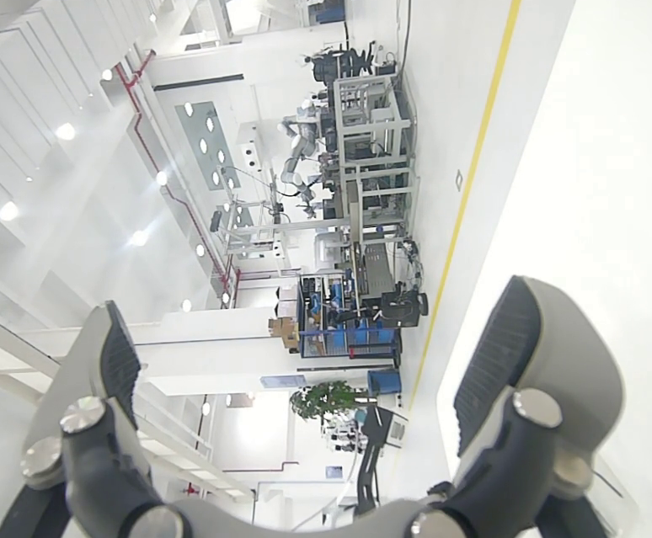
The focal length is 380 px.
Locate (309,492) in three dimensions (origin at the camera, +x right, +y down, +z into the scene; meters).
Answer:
(-0.318, 4.036, 6.634)

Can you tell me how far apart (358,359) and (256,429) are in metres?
2.79

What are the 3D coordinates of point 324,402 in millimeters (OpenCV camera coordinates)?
(-45, 2221, 6203)

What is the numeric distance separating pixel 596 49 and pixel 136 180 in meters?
6.50

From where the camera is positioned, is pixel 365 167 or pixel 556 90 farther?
pixel 365 167

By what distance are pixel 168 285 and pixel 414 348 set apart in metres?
4.42

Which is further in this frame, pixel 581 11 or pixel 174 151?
pixel 174 151

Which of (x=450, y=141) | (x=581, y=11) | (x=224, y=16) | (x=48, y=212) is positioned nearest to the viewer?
(x=581, y=11)

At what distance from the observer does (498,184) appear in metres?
2.17

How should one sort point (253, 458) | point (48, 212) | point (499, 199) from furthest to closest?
point (253, 458) → point (48, 212) → point (499, 199)

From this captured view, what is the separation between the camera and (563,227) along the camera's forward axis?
0.36 metres

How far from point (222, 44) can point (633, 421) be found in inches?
285.49

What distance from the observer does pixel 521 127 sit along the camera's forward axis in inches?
73.81

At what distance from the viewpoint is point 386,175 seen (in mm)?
4406

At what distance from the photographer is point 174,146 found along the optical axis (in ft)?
21.27

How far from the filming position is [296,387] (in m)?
6.17

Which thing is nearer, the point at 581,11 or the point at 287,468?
the point at 581,11

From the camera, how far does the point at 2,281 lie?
3827 mm

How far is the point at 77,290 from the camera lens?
16.278 ft

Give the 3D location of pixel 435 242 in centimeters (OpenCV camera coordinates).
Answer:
(101.0, -23.9, 361.3)

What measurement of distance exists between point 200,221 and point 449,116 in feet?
17.39

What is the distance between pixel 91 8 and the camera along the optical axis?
406.8 cm

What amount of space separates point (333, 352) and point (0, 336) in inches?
160.30
